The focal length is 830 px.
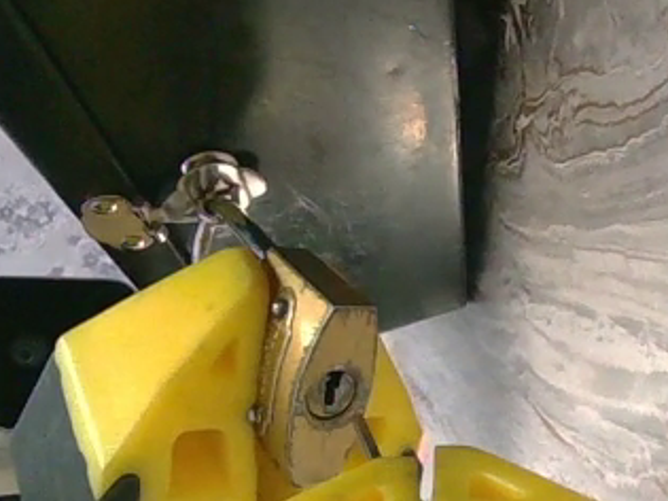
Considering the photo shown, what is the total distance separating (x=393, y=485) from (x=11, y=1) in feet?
0.310

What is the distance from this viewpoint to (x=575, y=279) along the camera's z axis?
196 mm

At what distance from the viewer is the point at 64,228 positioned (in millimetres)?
775

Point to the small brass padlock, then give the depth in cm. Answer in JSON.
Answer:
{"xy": [310, 357], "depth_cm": 12.6}

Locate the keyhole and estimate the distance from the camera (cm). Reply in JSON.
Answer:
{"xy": [331, 398], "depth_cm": 13.1}

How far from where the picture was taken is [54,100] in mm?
148

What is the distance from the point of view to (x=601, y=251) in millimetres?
181

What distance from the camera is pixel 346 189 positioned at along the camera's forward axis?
0.641 feet

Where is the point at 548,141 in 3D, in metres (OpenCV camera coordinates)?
(0.051, -0.026, 0.194)

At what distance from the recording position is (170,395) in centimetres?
12.9

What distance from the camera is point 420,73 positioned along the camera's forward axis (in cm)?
16.9

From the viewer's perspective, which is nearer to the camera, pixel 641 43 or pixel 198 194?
pixel 641 43

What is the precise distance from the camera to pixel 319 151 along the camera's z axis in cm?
18.1

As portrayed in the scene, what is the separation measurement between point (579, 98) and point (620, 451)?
8.3cm

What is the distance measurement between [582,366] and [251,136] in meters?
0.099

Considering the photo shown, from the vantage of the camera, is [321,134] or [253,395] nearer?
[253,395]

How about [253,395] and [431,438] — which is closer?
[253,395]

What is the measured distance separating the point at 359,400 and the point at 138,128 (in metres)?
0.067

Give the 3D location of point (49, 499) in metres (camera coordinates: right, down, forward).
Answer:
(-0.047, 0.041, 0.146)
